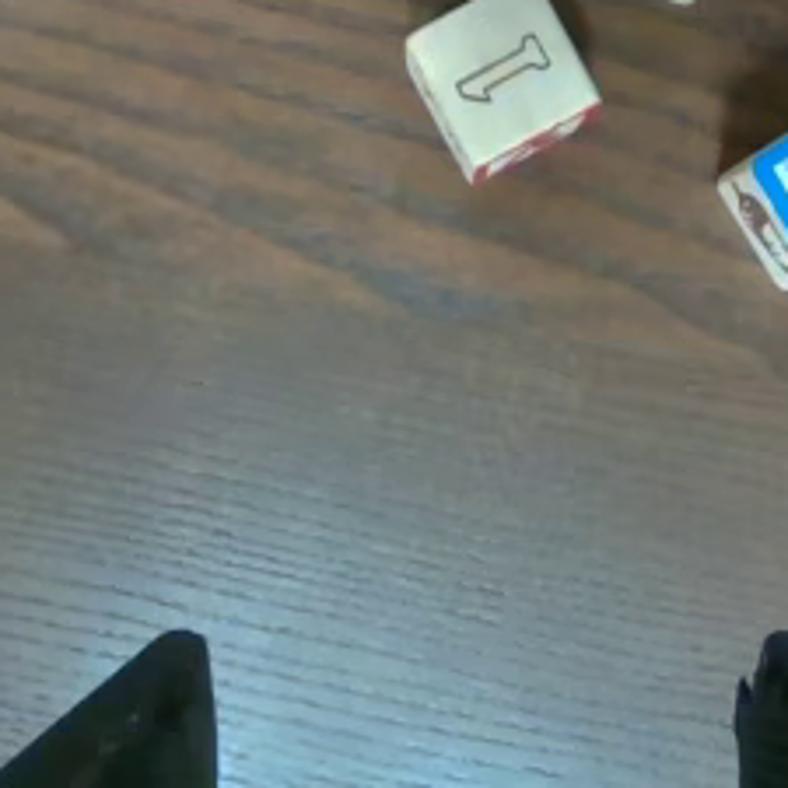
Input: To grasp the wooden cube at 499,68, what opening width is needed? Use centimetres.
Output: That'd be about 3.1 cm.
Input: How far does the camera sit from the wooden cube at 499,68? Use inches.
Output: It's roughly 8.9 in from the lens.
